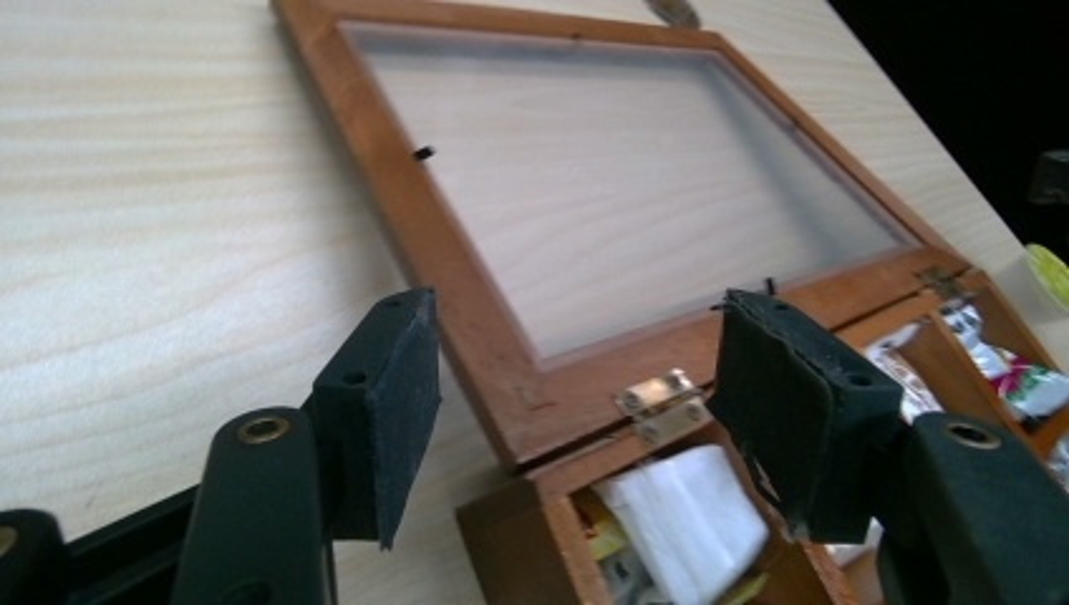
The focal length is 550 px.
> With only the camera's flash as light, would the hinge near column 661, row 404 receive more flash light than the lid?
yes
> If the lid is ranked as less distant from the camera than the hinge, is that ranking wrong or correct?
wrong
